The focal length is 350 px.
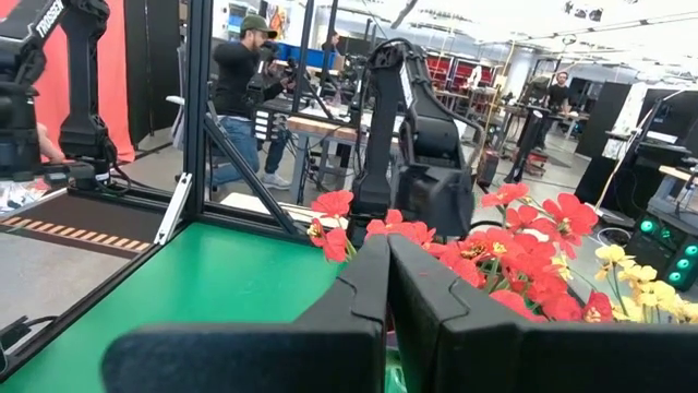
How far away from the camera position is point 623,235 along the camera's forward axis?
10.784 ft

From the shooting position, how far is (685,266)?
263.3 cm

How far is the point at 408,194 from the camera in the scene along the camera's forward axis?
449 millimetres

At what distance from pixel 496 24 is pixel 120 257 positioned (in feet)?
15.152

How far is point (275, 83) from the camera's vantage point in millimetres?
2273

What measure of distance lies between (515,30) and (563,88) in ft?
2.939

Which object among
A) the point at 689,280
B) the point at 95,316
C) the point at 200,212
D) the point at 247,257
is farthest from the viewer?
the point at 689,280

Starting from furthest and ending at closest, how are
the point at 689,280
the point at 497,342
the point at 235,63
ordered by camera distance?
the point at 689,280, the point at 235,63, the point at 497,342

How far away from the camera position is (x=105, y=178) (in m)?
0.777

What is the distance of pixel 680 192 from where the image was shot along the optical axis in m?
2.974

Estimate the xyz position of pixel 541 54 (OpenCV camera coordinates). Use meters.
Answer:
(2.315, -1.660, 4.166)

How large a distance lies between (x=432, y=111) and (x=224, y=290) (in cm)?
42.6

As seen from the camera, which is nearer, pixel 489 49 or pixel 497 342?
pixel 497 342

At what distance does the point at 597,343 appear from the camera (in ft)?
0.110

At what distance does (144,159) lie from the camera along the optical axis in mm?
3175

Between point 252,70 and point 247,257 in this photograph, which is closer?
point 247,257

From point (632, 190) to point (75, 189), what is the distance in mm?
4291

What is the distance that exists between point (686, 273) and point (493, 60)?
2841 mm

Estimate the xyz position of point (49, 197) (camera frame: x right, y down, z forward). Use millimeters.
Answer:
(-608, 8, 712)

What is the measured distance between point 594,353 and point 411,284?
4.3 centimetres

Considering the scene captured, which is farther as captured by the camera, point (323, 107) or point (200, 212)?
point (323, 107)

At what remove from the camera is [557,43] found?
4.104m

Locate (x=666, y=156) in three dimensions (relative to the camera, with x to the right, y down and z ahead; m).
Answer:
(2.858, -0.327, 3.118)
